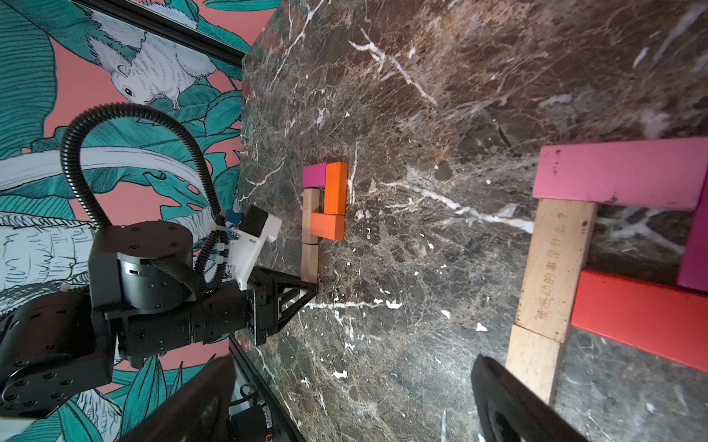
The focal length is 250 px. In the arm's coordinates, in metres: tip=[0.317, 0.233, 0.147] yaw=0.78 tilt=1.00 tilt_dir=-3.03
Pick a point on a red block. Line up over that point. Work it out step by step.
Red block: at (628, 315)
Where the gripper would land: (495, 313)
Gap right in the picture ~ 0.066 m
Gap up in the picture ~ 0.014 m
Picture right, in the arm's axes = (cos(yaw), sin(yaw)) = (cos(0.78), sin(0.78)) = (0.711, 0.703)
Picture up, in the arm's axes = (-sin(yaw), cos(yaw)) = (-0.703, 0.711)
Move = gap right * picture right + gap up * picture up = 0.066 * (0.711, 0.703) + 0.014 * (-0.703, 0.711) = (0.037, 0.056) m
Target = tip + move = (0.317, 0.233) + (0.037, 0.056) = (0.354, 0.289) m
Length of the move = sqrt(0.037**2 + 0.056**2) = 0.067 m
Already lined up (within 0.02 m)? 0.067 >= 0.02, so no
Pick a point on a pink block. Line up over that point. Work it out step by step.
Pink block: at (598, 181)
Where the gripper would land: (495, 313)
Gap right in the picture ~ 0.059 m
Gap up in the picture ~ 0.077 m
Picture right, in the arm's axes = (cos(yaw), sin(yaw)) = (cos(0.78), sin(0.78)) = (0.711, 0.703)
Picture up, in the arm's axes = (-sin(yaw), cos(yaw)) = (-0.703, 0.711)
Move = gap right * picture right + gap up * picture up = 0.059 * (0.711, 0.703) + 0.077 * (-0.703, 0.711) = (-0.012, 0.096) m
Target = tip + move = (0.317, 0.233) + (-0.012, 0.096) = (0.305, 0.329) m
Length of the move = sqrt((-0.012)**2 + 0.096**2) = 0.097 m
Already lined up (within 0.02 m)? 0.097 >= 0.02, so no
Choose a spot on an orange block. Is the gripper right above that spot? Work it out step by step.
Orange block: at (335, 181)
Where the gripper would land: (495, 313)
Gap right in the picture ~ -0.171 m
Gap up in the picture ~ 0.120 m
Picture right, in the arm's axes = (cos(yaw), sin(yaw)) = (cos(0.78), sin(0.78)) = (0.711, 0.703)
Picture up, in the arm's axes = (-sin(yaw), cos(yaw)) = (-0.703, 0.711)
Move = gap right * picture right + gap up * picture up = -0.171 * (0.711, 0.703) + 0.120 * (-0.703, 0.711) = (-0.206, -0.035) m
Target = tip + move = (0.317, 0.233) + (-0.206, -0.035) = (0.111, 0.198) m
Length of the move = sqrt((-0.206)**2 + (-0.035)**2) = 0.209 m
Lined up (within 0.02 m)? 0.209 >= 0.02, so no
